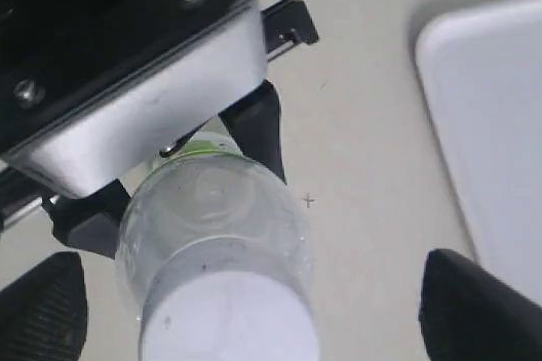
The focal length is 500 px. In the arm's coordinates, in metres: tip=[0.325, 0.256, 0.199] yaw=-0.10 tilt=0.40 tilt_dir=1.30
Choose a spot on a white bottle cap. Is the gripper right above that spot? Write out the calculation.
White bottle cap: at (229, 344)
Going straight down, the gripper lands at: (257, 289)
Error right in the image ≈ -0.006 m
Error up in the image ≈ -0.010 m
Image right, in the arm's axes = (cos(yaw), sin(yaw)) = (cos(-0.10), sin(-0.10)) = (0.995, -0.100)
Image up, in the arm's axes = (-sin(yaw), cos(yaw)) = (0.100, 0.995)
Move = error right × image right + error up × image up = -0.006 × (0.995, -0.100) + (-0.010) × (0.100, 0.995) = (-0.007, -0.009) m
New position = tip + move = (0.325, 0.256) + (-0.007, -0.009) = (0.318, 0.247) m
Length of the move = √((-0.007)² + (-0.009)²) = 0.011 m
Lined up (within 0.02 m)? 0.011 < 0.02, so yes
